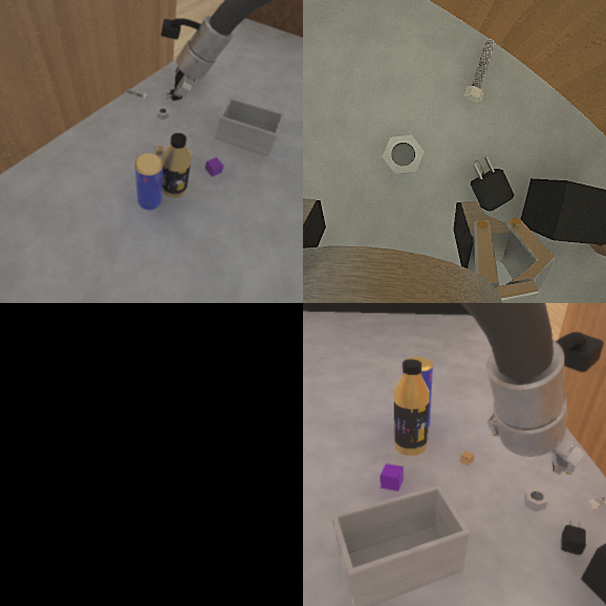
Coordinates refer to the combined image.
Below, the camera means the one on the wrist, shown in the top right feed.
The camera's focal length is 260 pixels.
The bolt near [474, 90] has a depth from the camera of 24 centimetres.
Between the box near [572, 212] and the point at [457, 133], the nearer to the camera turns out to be the box near [572, 212].
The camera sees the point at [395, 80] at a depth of 24 centimetres.
